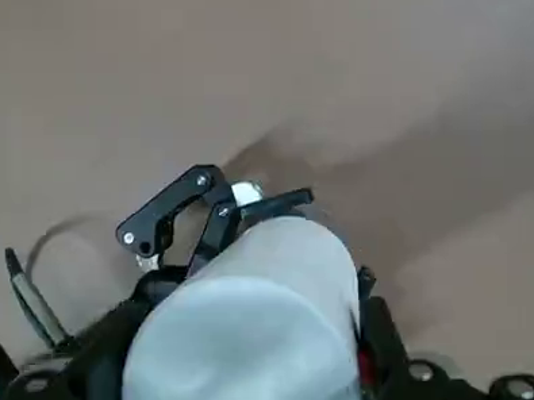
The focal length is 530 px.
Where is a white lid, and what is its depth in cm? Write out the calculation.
Pixel: (244, 329)
Edges: (137, 333), (356, 333)
Size in pixels = 356 - 137 = 219 px
Real size ≈ 5.0 cm
Depth = focal length × real size / size in pixels = 530 × 5.0 / 219 = 12.1 cm
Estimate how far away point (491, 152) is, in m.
0.285
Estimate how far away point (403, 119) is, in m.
0.292
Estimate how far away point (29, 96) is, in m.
0.328
